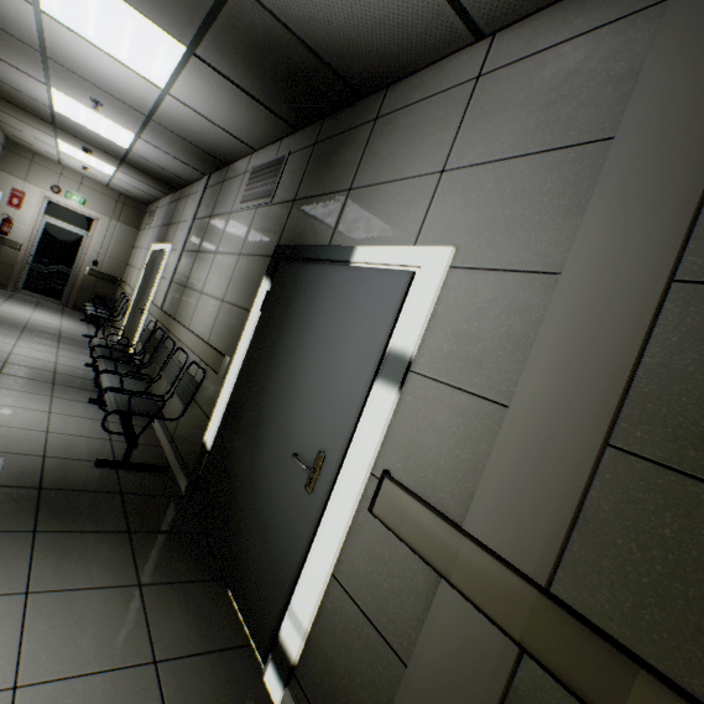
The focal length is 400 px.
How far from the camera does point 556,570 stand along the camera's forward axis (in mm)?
1115

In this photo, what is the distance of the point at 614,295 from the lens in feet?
3.90

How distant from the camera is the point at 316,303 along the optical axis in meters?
2.48

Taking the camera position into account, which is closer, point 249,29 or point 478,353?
point 478,353

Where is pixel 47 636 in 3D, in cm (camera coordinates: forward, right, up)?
(167, -131, -123)

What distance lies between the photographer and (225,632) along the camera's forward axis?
204cm

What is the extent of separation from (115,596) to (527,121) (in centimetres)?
296

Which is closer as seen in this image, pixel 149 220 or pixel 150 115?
pixel 150 115

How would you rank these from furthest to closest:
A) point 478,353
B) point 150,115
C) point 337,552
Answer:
point 150,115 > point 337,552 > point 478,353

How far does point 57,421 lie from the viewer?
369cm

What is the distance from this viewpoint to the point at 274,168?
150 inches

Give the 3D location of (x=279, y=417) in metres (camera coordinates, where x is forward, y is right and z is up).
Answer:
(2.43, -0.45, -0.41)

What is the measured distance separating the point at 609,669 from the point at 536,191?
4.91ft

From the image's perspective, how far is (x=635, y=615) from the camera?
3.17 feet

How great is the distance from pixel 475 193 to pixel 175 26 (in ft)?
8.49

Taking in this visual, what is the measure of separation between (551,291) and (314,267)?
159cm

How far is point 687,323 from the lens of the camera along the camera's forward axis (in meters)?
1.06

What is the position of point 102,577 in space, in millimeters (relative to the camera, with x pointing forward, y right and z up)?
(2088, -1344, -1212)

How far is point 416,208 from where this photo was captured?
2.05 meters

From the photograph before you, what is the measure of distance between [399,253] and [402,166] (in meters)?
0.60

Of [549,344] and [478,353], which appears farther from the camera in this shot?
[478,353]

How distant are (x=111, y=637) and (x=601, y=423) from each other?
2.21 meters

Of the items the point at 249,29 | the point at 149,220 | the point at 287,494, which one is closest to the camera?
the point at 287,494
